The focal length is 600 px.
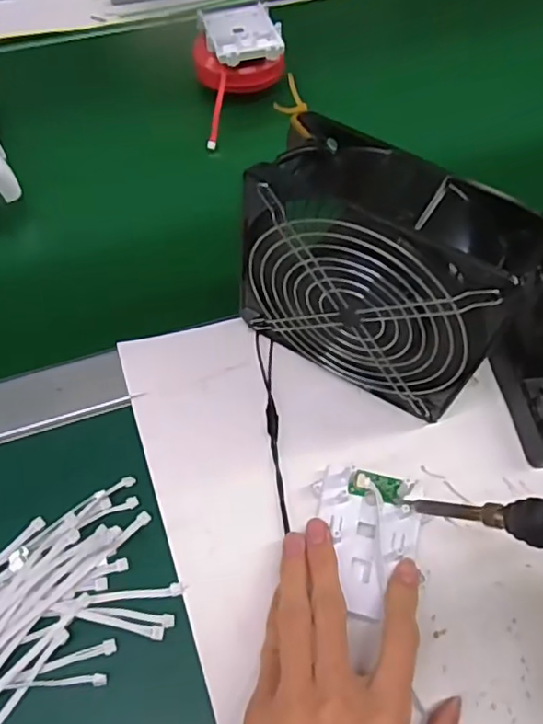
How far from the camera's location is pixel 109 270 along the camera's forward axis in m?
0.544

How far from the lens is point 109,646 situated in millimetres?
316

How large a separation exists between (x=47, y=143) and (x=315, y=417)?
34.5cm

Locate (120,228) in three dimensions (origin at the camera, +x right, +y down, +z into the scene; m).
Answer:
(-0.137, -0.121, 0.540)

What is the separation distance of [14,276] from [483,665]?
44.9 centimetres

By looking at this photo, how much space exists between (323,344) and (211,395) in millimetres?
83

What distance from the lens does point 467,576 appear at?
0.351 meters

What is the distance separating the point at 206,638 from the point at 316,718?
0.264 ft

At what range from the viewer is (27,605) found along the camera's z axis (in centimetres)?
32.0

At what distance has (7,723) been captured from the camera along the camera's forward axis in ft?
0.975

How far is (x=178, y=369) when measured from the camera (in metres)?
0.407

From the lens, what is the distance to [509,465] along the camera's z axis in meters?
0.382

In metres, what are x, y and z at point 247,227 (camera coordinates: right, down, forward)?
(-0.014, -0.076, 0.338)

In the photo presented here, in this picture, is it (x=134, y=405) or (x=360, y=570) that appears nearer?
(x=360, y=570)

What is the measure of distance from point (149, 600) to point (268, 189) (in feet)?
0.754

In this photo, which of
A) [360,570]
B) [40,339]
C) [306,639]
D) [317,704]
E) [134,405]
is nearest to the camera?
[317,704]

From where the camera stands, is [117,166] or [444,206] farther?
[117,166]

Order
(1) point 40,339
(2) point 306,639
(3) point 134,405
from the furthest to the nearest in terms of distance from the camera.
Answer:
(1) point 40,339 > (3) point 134,405 > (2) point 306,639

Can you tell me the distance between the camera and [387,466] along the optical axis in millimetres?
381

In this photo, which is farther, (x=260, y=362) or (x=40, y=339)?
(x=40, y=339)

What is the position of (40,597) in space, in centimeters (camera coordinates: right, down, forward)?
(-12.4, 12.7, 32.3)

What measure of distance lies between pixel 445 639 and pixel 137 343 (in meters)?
0.260

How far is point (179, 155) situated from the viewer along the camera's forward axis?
21.34 inches
